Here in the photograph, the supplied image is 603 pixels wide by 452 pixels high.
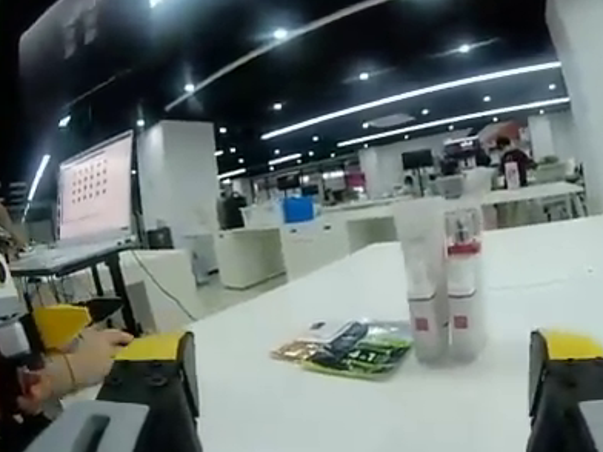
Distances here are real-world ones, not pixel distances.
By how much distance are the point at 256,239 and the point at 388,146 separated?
2.820 meters

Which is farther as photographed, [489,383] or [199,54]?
[199,54]

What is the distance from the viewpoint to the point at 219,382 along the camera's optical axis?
38.3 centimetres

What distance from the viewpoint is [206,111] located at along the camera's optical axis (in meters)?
5.064

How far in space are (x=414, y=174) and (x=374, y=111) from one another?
140.3cm

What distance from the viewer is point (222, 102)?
4.855m

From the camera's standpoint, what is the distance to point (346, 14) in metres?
2.665

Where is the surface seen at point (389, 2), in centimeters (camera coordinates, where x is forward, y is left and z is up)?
(255.9, -78.6, 219.9)

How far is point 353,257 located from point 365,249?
0.122 metres

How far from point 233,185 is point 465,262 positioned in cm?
546.8

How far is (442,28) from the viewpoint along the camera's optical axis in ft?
9.702

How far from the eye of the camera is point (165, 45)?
2959 mm

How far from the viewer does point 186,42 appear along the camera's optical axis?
299.2 cm

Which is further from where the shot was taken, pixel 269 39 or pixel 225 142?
pixel 225 142

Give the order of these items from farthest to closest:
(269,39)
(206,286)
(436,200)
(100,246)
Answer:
(206,286)
(269,39)
(100,246)
(436,200)

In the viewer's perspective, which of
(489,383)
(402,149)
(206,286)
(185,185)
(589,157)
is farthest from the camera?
(402,149)

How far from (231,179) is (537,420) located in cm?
578.5

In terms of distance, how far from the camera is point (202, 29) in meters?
2.819

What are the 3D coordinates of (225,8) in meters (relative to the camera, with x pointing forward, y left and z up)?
(2.520, 0.818, 2.000)

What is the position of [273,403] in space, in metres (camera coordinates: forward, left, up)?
(0.321, 0.039, -0.196)

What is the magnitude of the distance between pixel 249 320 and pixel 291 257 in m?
2.612

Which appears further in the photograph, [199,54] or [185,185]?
[185,185]

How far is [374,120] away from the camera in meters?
4.979
